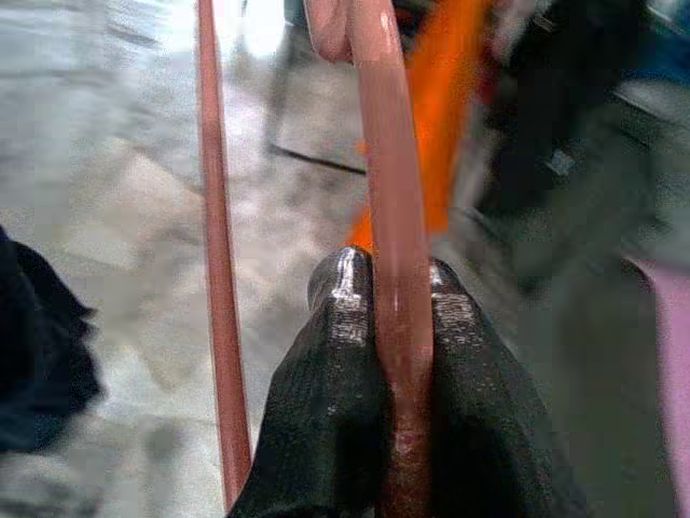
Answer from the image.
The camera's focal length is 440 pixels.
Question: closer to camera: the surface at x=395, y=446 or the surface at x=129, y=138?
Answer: The surface at x=395, y=446.

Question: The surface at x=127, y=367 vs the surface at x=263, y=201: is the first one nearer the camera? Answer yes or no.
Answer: Yes.

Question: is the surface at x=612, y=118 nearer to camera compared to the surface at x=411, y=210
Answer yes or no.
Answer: No.

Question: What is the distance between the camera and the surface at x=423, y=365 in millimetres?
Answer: Approximately 63 millimetres.

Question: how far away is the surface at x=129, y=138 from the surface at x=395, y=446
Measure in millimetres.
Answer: Approximately 1164 millimetres.

